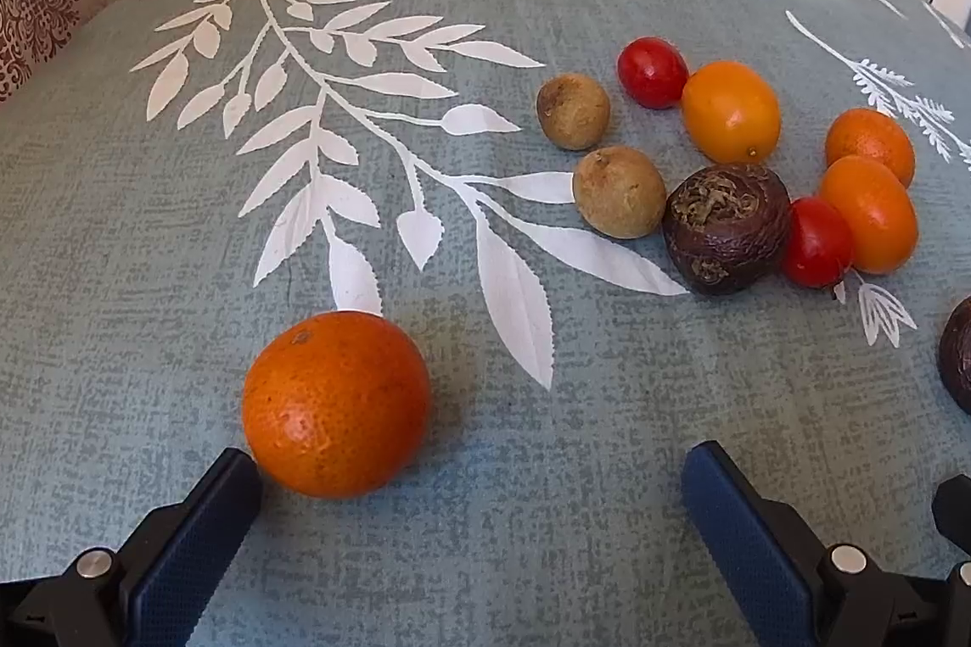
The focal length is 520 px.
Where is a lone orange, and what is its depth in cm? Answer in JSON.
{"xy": [336, 405], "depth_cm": 8.7}
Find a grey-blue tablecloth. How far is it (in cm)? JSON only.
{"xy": [391, 592], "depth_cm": 9.5}
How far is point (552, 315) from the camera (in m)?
0.135
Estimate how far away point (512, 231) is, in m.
0.151
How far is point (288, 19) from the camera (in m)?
0.238
